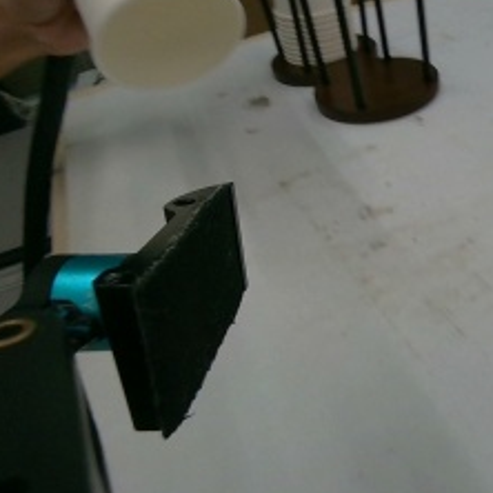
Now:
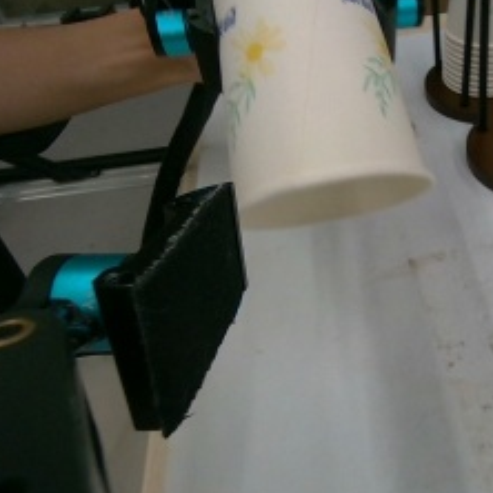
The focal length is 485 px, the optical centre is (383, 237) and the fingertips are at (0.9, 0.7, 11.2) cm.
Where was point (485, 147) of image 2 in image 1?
[330, 94]
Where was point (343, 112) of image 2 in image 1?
out of view
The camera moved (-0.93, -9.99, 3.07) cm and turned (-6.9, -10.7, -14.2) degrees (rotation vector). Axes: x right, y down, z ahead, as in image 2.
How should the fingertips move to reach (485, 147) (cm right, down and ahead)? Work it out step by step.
Match in image 1: (330, 94)
Lens distortion: small
Without the rotation = (330, 94) rotated by (6.9, 10.7, 14.2) degrees = (466, 30)
Shift in y = 30 − 147 = -117 px
Pixels from centre = 30 − 237 = -207 px
Depth = (focal length × move down − pixels from centre × move ahead) ÷ shift = (485 × (-9.99) − (-207) × 3.07) ÷ (-117) = (-4845.15 − (-635.49)) ÷ (-117) = -4209.66 ÷ (-117) = 36.0 cm
Right of the camera = (x − centre x) × depth ÷ focal length = (485 − 383) × 36.0 ÷ 485 = 7.6 cm
Down from the camera = (y − centre y) × depth ÷ focal length = (147 − 237) × 36.0 ÷ 485 = -6.7 cm
From the fingertips = (right, down, depth) − fingertips = (7.6, -6.7, 36.0) − (0.9, 0.7, 11.2) = (6.7, -7.4, 24.8) cm
Would closing now pinch that exact spot? no
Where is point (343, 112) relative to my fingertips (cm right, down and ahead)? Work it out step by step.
Match in image 1: out of view, so can't triangulate
Depth by eye ≈ 13.6 cm
Right of the camera = (x − centre x) × depth ÷ focal length = (343 − 383) × 13.6 ÷ 485 = -1.1 cm
Down from the camera = (y − centre y) × depth ÷ focal length = (112 − 237) × 13.6 ÷ 485 = -3.5 cm
From the fingertips = (right, down, depth) − fingertips = (-1.1, -3.5, 13.6) − (0.9, 0.7, 11.2) = (-2.0, -4.2, 2.4) cm
Would closing now pinch that exact spot? no
